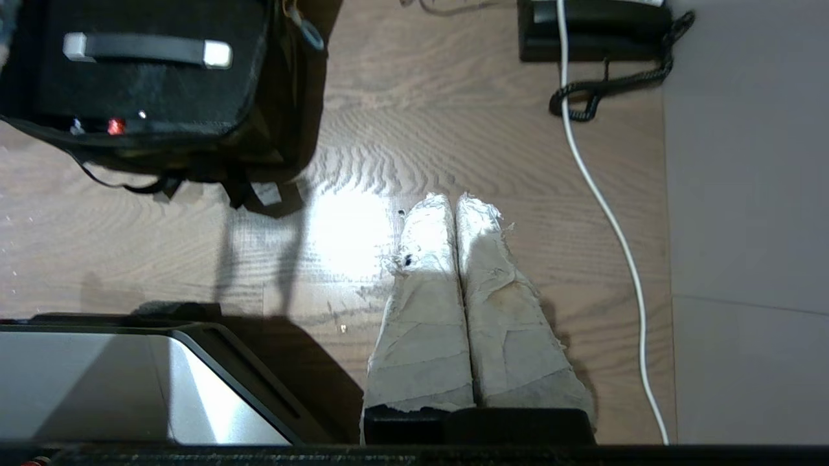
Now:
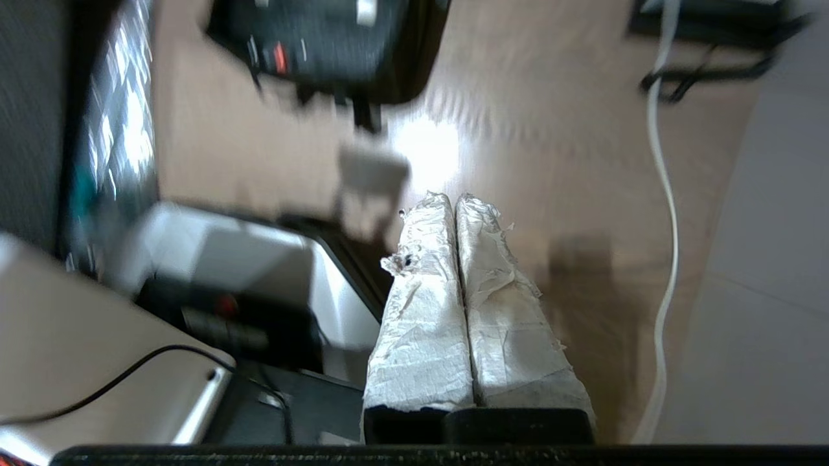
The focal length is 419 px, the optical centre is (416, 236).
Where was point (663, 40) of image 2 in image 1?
[559, 59]
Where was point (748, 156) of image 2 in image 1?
[677, 161]
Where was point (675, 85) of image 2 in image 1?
[583, 102]
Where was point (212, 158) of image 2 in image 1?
[52, 281]
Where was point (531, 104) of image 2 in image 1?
[439, 147]
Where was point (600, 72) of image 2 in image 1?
[504, 102]
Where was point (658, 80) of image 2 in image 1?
[565, 99]
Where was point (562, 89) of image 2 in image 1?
[468, 126]
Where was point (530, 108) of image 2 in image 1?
[439, 151]
